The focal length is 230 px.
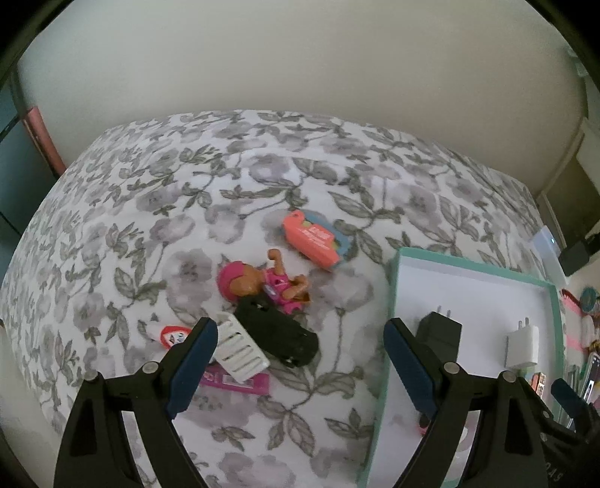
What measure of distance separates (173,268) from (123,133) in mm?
553

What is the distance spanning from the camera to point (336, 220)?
25.4cm

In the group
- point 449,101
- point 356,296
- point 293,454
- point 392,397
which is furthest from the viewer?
point 449,101

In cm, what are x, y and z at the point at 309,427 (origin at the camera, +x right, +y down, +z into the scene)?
(0.8, 14.2, 15.5)

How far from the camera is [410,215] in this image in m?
0.26

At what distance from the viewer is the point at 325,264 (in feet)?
0.71

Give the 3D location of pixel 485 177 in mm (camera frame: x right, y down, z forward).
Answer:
(357, -155, 315)

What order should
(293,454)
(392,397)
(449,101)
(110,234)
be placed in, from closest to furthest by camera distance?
1. (293,454)
2. (392,397)
3. (110,234)
4. (449,101)

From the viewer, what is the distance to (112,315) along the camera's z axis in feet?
0.65

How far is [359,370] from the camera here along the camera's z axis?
18.0cm

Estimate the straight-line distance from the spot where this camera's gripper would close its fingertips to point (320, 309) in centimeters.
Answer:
8.2

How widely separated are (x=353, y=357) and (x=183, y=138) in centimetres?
46.2

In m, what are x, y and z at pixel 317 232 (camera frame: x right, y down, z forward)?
(0.018, -0.026, 0.226)

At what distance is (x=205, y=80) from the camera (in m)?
0.39

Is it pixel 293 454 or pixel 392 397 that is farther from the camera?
pixel 392 397

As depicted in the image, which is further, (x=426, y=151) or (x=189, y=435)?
(x=426, y=151)

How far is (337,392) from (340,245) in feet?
0.45

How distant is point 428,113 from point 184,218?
18.77 inches

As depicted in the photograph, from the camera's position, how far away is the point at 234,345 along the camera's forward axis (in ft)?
0.50

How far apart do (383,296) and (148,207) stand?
325 millimetres

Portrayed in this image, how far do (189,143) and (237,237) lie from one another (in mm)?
261

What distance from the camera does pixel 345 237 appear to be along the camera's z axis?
0.744 ft

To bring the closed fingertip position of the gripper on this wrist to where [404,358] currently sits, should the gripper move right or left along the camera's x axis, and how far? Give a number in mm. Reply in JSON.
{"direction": "right", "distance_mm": 46}

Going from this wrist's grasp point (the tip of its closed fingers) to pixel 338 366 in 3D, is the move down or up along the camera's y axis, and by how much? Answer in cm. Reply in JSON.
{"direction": "down", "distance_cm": 5.9}

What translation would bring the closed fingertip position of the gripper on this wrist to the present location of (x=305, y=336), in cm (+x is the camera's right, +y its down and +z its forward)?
(0.5, 2.8, 4.7)

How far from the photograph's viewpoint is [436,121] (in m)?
0.35

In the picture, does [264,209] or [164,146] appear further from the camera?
[164,146]
